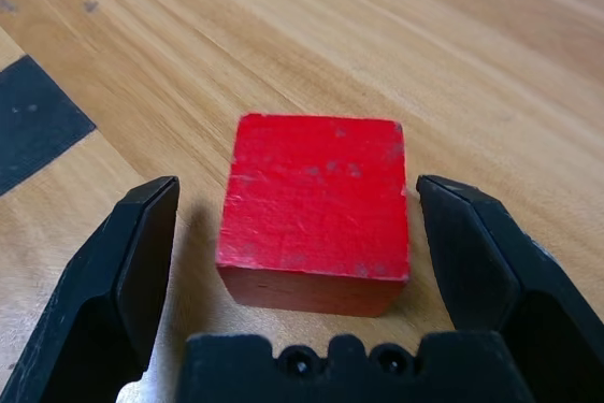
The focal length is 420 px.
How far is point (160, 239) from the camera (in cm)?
10.6
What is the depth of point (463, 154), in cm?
13.6
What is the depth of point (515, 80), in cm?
15.0
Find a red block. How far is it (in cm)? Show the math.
Pixel: (317, 207)
Edge pixels: (223, 209), (407, 219)
Span in the image = sqrt((407 - 223)^2 + (219 - 209)^2) = 184 px
Real span ≈ 3.7 cm
Distance = focal length * real span / span in the image = 420 * 3.7 / 184 = 8.4 cm
